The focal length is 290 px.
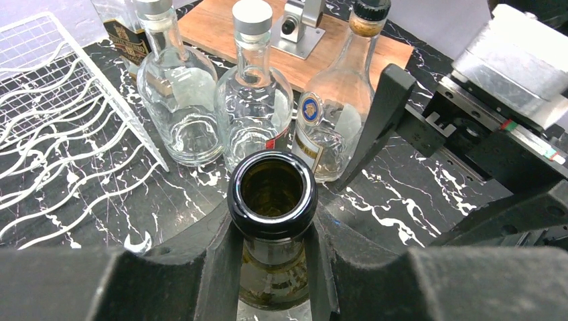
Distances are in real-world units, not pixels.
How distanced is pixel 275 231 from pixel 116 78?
53.3 centimetres

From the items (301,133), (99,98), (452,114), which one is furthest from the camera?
(99,98)

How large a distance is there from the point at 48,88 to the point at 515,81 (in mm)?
615

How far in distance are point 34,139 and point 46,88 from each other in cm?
10.1

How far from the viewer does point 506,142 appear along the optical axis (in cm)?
16.8

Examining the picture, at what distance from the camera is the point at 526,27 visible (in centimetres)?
11.6

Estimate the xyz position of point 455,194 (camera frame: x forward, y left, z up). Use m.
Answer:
(0.433, -0.266, -0.047)

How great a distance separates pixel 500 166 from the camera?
185mm

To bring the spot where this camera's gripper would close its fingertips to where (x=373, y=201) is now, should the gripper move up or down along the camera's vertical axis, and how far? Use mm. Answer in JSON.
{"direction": "down", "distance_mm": 38}

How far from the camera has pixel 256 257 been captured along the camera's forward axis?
12.4 cm

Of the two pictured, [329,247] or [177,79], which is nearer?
[329,247]

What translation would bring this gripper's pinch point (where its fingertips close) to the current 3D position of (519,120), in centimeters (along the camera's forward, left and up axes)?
(1.2, -13.8, 4.2)

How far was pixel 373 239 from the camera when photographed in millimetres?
393

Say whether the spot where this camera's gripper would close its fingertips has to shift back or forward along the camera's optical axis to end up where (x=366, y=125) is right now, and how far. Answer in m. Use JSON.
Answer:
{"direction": "forward", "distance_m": 0.078}

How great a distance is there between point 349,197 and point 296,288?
0.973 ft

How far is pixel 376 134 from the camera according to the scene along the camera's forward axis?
223mm

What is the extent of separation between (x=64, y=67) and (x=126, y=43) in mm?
245

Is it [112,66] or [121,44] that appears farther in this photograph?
[112,66]

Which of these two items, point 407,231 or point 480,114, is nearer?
point 480,114

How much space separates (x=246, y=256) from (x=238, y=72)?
214mm

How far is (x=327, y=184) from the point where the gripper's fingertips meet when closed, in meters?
0.291

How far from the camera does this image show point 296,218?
0.097 m

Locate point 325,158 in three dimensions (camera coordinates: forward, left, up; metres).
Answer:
(0.363, -0.059, 0.006)

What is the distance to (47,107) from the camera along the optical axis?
18.43 inches

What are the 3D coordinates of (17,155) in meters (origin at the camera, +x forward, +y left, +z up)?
(0.422, 0.385, 0.012)

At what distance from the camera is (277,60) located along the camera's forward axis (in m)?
0.535

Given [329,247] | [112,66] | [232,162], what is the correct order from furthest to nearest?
[112,66] → [232,162] → [329,247]
